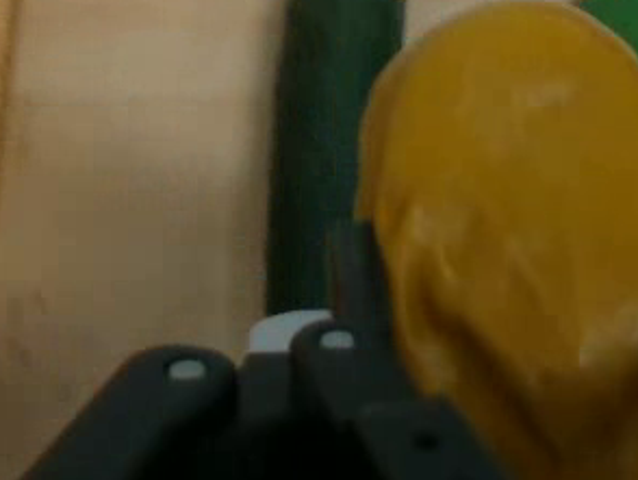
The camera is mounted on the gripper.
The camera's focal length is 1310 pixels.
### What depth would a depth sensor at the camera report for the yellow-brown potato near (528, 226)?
The yellow-brown potato near (528, 226) sits about 6.6 inches away.

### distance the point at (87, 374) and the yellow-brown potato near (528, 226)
It comes to 9.6 inches.

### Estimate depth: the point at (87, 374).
Looks like 15.4 inches.

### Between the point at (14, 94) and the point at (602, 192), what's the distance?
About 11.1 inches apart.

